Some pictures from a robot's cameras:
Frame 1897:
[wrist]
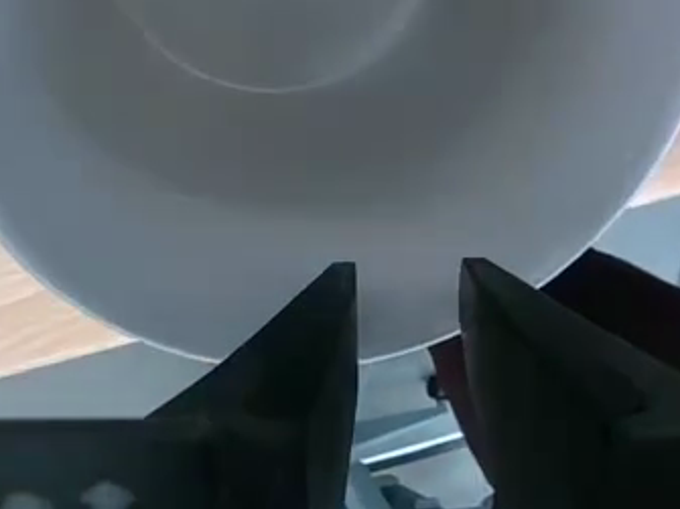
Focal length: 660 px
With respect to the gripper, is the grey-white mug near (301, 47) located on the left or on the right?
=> left
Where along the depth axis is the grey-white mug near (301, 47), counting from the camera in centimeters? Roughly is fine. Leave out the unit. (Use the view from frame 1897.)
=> 16
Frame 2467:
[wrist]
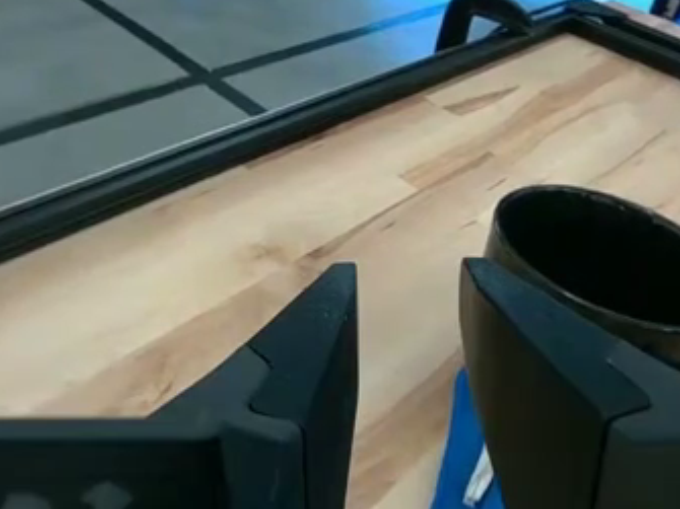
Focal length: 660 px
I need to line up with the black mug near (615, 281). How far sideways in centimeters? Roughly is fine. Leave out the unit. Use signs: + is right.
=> +13
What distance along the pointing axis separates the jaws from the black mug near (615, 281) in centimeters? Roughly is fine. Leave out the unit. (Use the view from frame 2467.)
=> 21
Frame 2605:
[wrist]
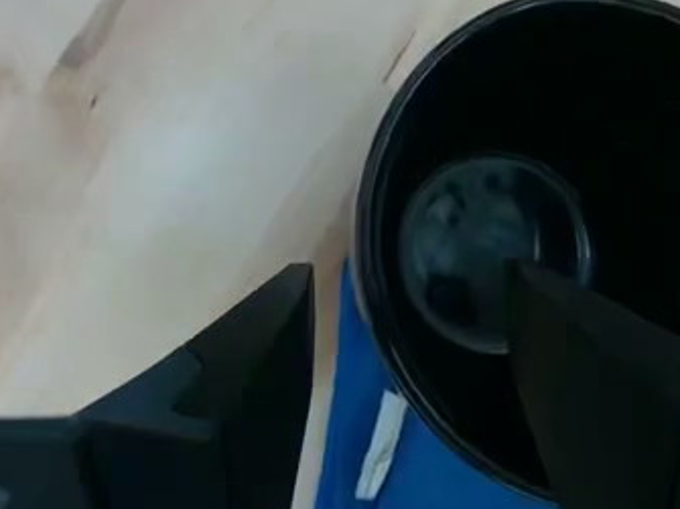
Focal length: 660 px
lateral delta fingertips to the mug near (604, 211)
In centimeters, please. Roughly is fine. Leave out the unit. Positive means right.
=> +7
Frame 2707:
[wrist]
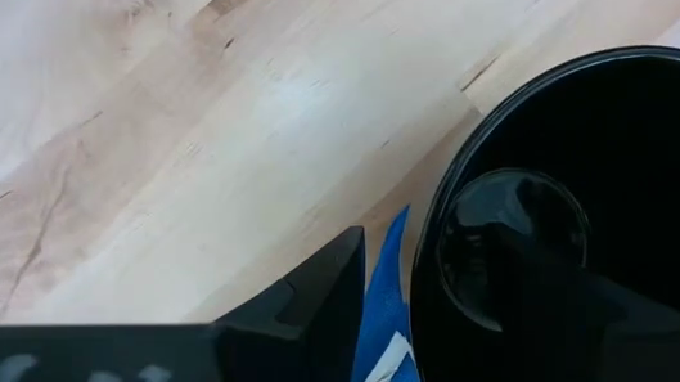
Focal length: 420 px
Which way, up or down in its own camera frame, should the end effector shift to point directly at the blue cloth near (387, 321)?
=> down
